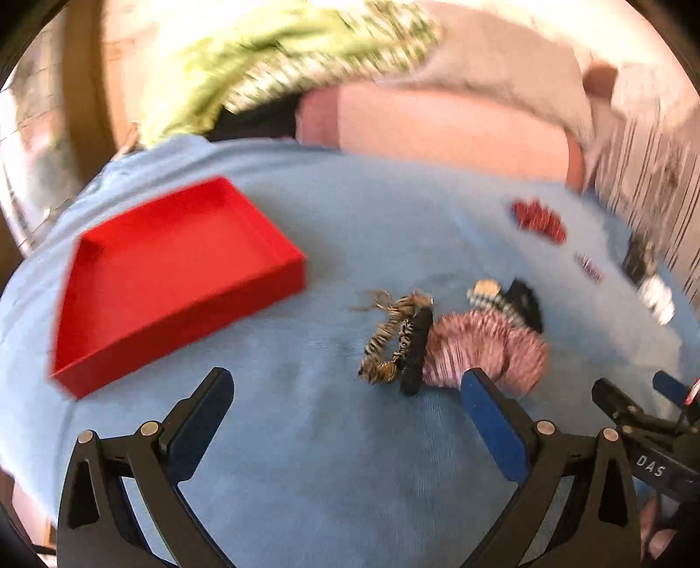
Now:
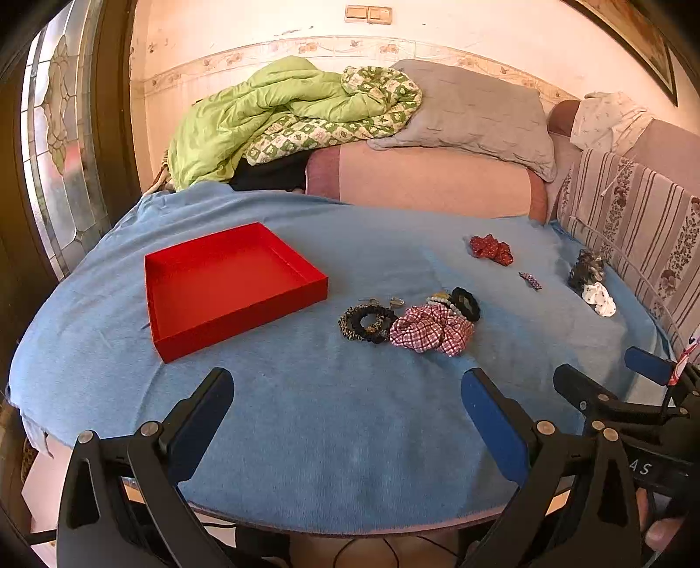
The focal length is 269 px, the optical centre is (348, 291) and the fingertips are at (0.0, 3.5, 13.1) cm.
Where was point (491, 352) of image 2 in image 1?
[563, 381]
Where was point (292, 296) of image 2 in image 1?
[252, 288]
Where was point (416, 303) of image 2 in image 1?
[453, 302]
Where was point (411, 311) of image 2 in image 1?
[449, 320]
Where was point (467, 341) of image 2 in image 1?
[541, 368]
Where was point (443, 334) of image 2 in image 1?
[507, 357]
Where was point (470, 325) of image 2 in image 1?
[543, 343]
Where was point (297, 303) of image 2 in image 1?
[259, 299]
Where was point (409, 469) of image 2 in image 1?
out of view
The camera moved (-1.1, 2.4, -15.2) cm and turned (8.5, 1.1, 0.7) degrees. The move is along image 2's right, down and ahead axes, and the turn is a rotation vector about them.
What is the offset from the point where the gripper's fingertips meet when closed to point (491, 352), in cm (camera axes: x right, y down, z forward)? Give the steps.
Match in image 1: (563, 381)
Lens distortion: too large to triangulate
Estimated depth ≈ 29.6 cm
Right of the camera ≈ 18.0 cm
Down from the camera ≈ 7.6 cm
From the fingertips = (right, down, depth) − fingertips = (18.0, 7.6, 29.6) − (0.0, 3.5, 13.1) = (18.0, 4.1, 16.5) cm
Between the fingers? no
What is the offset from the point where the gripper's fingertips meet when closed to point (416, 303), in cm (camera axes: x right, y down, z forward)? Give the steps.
Match in image 1: (453, 302)
Lens distortion: small
With the camera's turn undone = (453, 302) rotated by (-8.5, -1.1, -0.7) degrees = (449, 341)
Parallax in y = 341 − 303 = 38 px
Pixels from centre = 341 − 291 = 50 px
Depth = (focal length × move down − pixels from centre × move ahead) ÷ parallax = (269 × 2.4 − 50 × (-15.2)) ÷ 38 = (645.6 − (-760)) ÷ 38 = 1405.6 ÷ 38 = 37.0 cm
Right of the camera ≈ 9.7 cm
Down from the camera ≈ 1.7 cm
From the fingertips = (right, down, depth) − fingertips = (9.7, 1.7, 37.0) − (0.0, 3.5, 13.1) = (9.7, -1.8, 23.9) cm
Between the fingers? no
